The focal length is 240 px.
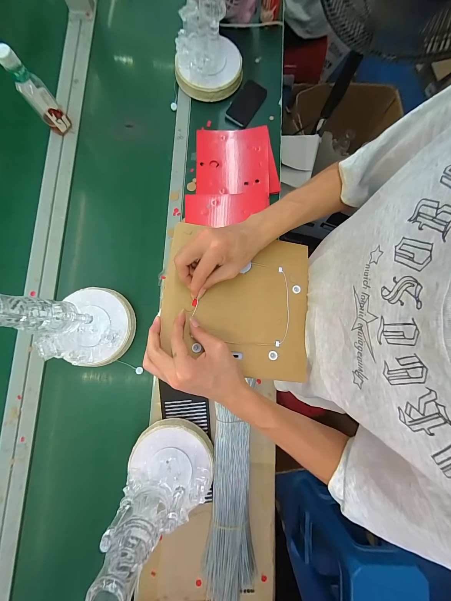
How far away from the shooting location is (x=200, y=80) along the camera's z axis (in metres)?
0.726

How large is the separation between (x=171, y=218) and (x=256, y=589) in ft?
3.319

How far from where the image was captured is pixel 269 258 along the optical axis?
14.98 inches

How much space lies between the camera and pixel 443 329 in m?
0.161

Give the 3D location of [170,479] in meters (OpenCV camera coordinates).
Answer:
(-0.128, 0.419, 0.559)

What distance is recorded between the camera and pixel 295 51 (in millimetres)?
1107

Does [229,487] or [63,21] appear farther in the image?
[63,21]

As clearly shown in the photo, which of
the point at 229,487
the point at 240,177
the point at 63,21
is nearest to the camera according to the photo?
the point at 229,487

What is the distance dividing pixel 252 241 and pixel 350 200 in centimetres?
17.0

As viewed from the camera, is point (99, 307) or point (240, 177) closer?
point (99, 307)

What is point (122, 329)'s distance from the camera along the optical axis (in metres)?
0.640

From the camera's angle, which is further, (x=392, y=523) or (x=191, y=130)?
(x=191, y=130)

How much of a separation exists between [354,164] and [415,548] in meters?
0.431

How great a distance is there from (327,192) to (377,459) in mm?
360

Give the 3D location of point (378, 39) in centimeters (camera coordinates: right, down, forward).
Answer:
(33.0, -56.5, 51.6)

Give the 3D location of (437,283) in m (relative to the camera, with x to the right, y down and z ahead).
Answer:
(0.149, -0.012, 0.168)

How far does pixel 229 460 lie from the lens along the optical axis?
0.592 m

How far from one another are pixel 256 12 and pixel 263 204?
2.184ft

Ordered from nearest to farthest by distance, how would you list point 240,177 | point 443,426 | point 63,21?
1. point 443,426
2. point 240,177
3. point 63,21

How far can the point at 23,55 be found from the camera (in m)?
1.244

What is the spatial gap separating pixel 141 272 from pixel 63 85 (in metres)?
0.604

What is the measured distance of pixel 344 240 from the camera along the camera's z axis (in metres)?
0.296

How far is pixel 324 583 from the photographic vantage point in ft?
3.681
